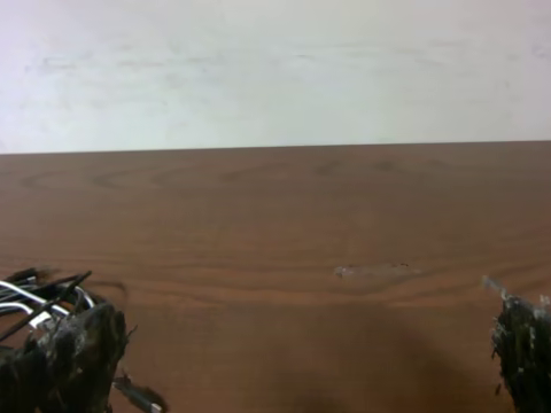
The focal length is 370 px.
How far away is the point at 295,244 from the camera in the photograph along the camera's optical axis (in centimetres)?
39.5

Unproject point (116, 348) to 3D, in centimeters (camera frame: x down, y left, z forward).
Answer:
(3.5, 3.9, 9.4)

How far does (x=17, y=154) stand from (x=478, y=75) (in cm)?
77.1

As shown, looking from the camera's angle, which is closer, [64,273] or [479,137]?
[64,273]

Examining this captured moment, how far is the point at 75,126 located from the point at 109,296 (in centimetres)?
40.2

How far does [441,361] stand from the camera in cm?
26.2

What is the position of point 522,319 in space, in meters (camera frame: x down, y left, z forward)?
(0.025, -0.056, 0.079)

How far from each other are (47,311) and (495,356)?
0.362 metres

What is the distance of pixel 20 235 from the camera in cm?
45.4

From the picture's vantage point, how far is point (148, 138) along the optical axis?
0.637 meters

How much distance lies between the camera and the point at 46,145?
665 millimetres

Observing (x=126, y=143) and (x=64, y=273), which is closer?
(x=64, y=273)

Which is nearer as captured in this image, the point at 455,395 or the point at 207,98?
the point at 455,395

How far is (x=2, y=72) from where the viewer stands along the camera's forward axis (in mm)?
607

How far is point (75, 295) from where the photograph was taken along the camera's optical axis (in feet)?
1.128

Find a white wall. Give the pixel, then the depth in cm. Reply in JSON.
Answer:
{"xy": [305, 68], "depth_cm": 55.1}

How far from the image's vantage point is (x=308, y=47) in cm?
53.5

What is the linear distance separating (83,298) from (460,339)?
0.316 meters
